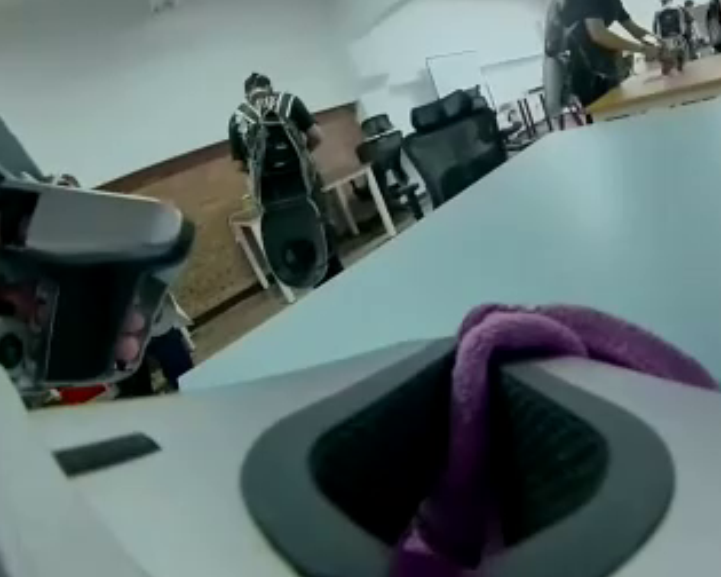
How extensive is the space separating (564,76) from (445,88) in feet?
9.550

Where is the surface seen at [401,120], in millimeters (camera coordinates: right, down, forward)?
(439, -2057, 3934)

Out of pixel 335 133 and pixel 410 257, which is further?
pixel 335 133

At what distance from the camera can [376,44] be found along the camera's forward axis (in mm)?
3579

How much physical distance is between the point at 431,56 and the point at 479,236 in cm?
462.3

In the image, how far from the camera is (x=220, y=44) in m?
2.896

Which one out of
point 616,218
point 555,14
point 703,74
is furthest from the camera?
point 555,14

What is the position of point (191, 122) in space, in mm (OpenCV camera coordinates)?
(-1658, -1402, 2980)

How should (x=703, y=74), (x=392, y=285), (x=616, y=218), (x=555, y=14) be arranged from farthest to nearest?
(x=555, y=14), (x=703, y=74), (x=392, y=285), (x=616, y=218)

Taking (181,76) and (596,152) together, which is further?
(181,76)

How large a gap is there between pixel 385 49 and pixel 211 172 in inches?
100.78

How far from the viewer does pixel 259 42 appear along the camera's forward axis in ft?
9.979

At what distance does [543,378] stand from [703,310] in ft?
0.791

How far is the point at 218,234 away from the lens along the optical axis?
333.1cm

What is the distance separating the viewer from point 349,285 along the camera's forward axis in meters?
0.601

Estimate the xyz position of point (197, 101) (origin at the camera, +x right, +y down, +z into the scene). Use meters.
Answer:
(-1.634, -1.609, 2.961)

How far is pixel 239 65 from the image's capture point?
3021mm

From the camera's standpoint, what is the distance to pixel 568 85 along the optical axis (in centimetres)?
156.6

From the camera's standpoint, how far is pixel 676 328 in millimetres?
208

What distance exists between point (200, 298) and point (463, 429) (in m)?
3.586

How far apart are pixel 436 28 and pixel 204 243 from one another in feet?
13.417

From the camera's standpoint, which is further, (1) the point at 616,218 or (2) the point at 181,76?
(2) the point at 181,76

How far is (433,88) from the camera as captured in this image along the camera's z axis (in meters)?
4.036
